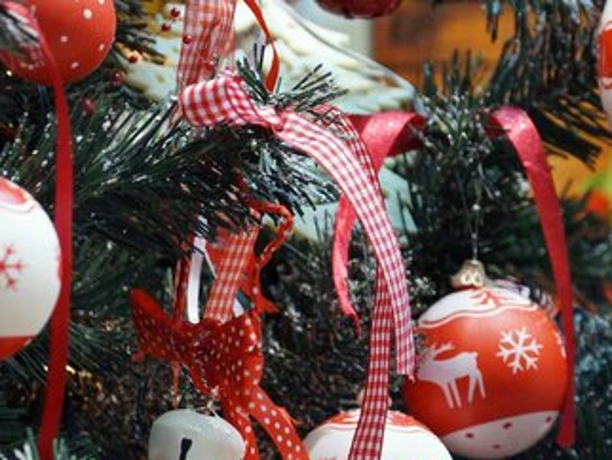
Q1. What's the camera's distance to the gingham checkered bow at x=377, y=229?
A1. Approximately 93.6 cm.

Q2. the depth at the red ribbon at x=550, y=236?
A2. Approximately 110.7 cm.

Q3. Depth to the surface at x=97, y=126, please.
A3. Approximately 97.6 cm.

